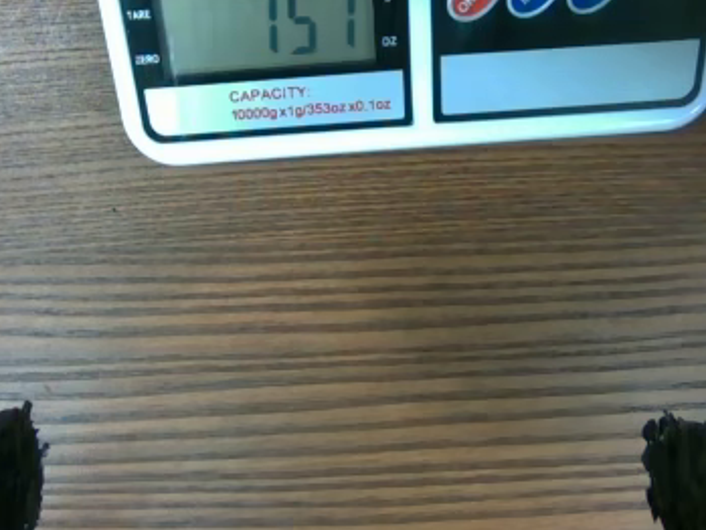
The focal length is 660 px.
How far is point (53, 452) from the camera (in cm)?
21.0
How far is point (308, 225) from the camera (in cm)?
19.2
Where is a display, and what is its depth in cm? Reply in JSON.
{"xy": [280, 25], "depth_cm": 15.8}
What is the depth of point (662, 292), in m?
0.199
